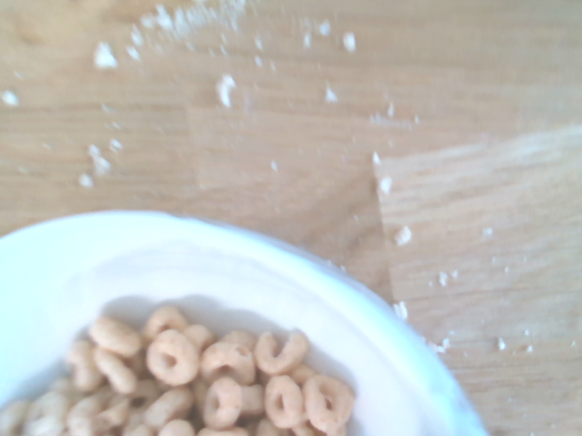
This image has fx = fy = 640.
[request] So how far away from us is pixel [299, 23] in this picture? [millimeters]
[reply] Roughly 171 mm.
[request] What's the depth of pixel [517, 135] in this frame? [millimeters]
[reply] Around 158 mm.
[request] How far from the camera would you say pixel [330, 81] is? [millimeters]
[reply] 169 mm.
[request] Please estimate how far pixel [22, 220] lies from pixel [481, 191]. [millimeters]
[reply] Close to 129 mm.
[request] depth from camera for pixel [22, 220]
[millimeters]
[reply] Pixel [22, 220] sits about 191 mm away.
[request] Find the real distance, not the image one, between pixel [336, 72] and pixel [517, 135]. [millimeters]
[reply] Looks like 48 mm.
